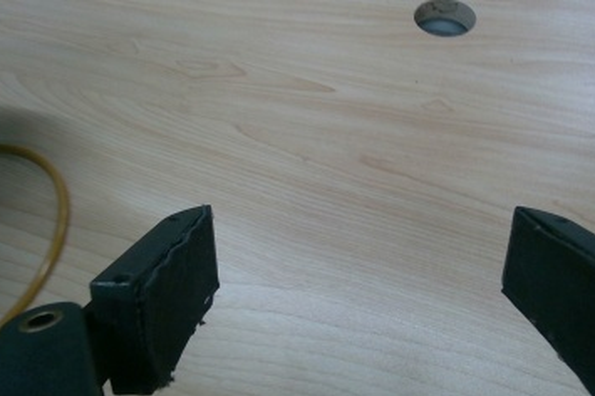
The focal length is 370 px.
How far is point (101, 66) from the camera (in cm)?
30.0
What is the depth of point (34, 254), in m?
0.220
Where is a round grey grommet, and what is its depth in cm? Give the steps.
Pixel: (446, 17)
Opposite edges: (414, 18), (475, 18)
Size in the image = 475 - 414 = 61 px
Actual size ≈ 5.0 cm
Depth = focal length × actual size / size in the image = 370 × 5.0 / 61 = 30.3 cm
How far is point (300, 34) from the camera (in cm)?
30.4
